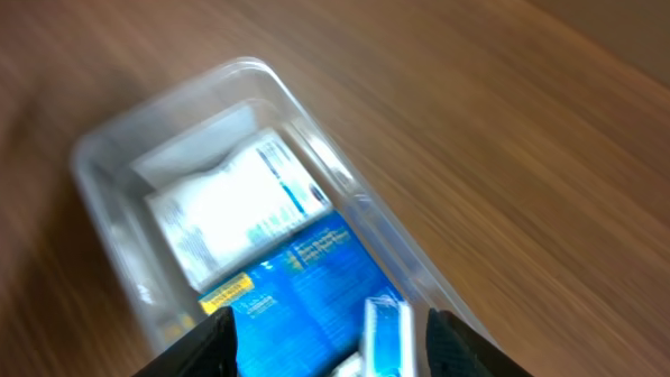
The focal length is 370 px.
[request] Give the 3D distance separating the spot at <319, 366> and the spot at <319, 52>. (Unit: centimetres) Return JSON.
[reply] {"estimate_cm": 29.5}
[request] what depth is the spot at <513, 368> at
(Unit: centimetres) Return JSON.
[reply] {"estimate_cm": 6.2}
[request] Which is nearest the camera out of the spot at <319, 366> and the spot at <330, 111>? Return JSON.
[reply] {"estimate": "spot at <319, 366>"}
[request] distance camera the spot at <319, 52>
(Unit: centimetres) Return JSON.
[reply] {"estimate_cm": 37.8}
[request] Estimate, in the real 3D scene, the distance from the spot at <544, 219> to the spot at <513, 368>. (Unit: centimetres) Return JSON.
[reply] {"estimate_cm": 28.2}
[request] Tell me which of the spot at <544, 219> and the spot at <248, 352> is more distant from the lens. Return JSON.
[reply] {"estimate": "spot at <544, 219>"}
